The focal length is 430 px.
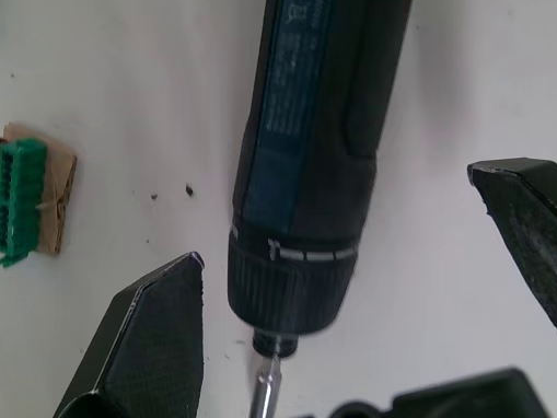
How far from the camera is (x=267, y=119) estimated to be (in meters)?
0.104

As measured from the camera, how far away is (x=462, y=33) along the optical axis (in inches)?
4.32

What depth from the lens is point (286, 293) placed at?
0.110 metres

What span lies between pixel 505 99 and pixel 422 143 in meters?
0.024

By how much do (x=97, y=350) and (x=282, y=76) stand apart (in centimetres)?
6.8

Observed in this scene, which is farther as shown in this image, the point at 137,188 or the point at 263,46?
the point at 137,188

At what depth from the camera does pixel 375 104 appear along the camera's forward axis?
0.100m

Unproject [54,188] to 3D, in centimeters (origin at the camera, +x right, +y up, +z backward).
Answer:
(-7.7, 0.7, -15.1)

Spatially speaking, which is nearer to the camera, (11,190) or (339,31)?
(339,31)

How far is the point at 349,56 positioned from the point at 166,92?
0.203 ft

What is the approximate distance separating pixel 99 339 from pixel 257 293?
0.143 feet

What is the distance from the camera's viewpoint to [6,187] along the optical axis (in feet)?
0.487

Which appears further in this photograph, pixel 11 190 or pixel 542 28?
pixel 11 190

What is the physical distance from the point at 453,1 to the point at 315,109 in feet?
0.162

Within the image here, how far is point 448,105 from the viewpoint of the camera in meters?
0.114

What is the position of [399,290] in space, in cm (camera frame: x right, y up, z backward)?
(3.6, -2.4, -12.7)

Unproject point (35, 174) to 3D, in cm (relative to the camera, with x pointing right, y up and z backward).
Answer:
(-8.2, 1.2, -14.9)

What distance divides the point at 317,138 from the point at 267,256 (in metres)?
0.031

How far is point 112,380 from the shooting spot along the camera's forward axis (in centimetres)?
6.8

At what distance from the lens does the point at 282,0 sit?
9.7 centimetres

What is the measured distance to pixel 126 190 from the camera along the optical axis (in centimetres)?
14.4
